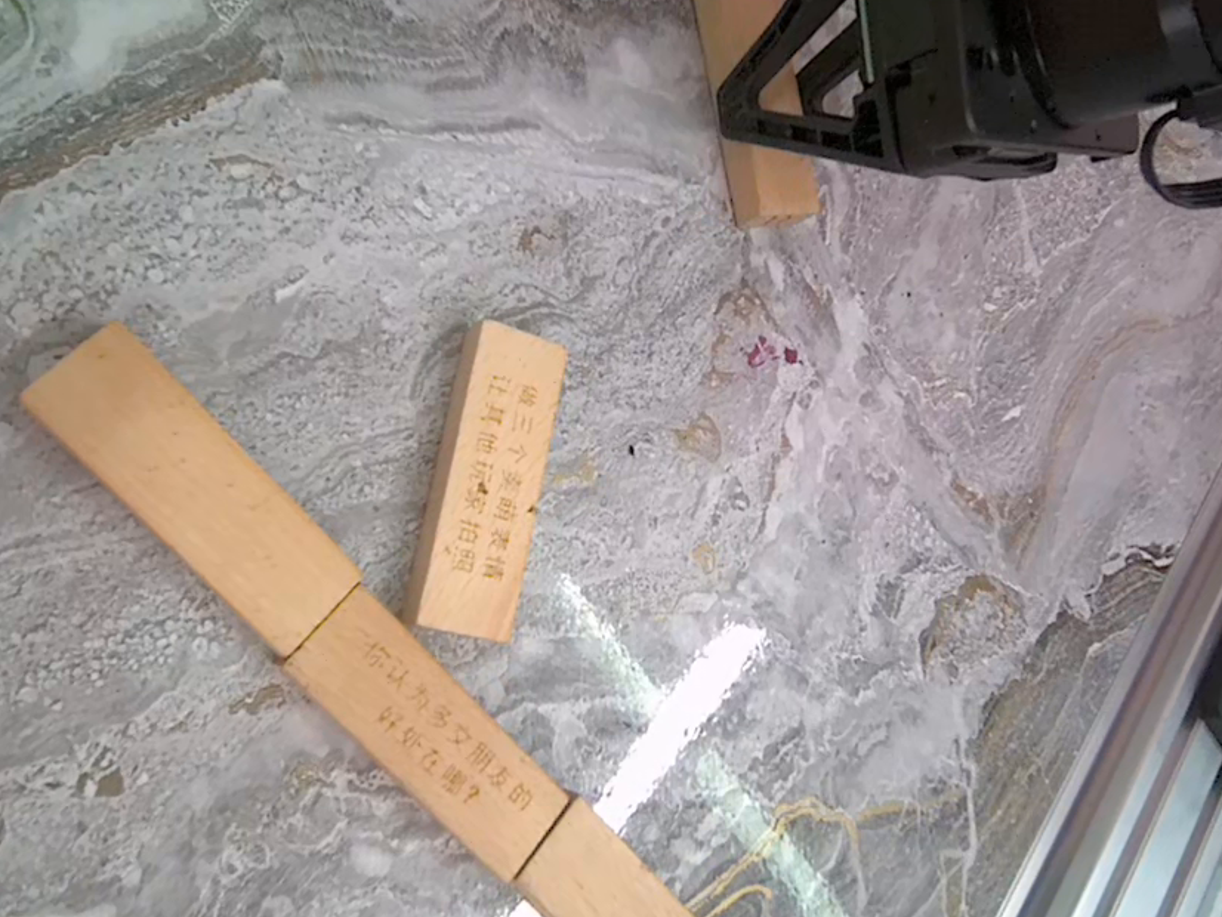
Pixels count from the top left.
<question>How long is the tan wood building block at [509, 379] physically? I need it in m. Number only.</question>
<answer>0.073</answer>
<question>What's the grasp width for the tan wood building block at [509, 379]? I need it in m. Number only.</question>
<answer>0.027</answer>
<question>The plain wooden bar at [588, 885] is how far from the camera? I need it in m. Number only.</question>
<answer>0.253</answer>
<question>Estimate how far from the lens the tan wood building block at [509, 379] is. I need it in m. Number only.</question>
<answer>0.258</answer>
